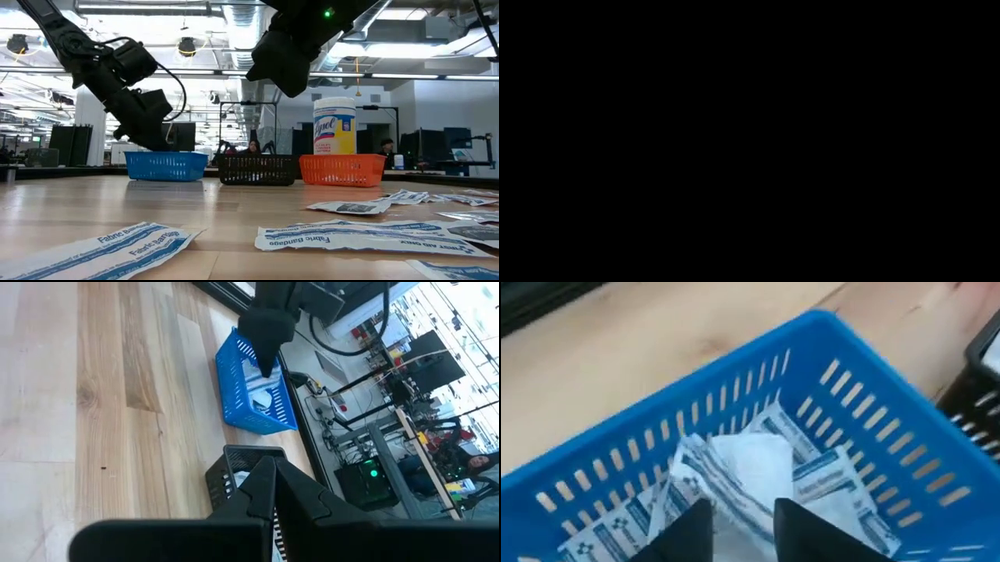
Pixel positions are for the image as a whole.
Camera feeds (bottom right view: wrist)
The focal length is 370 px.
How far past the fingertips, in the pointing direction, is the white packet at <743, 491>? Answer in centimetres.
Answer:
2.9
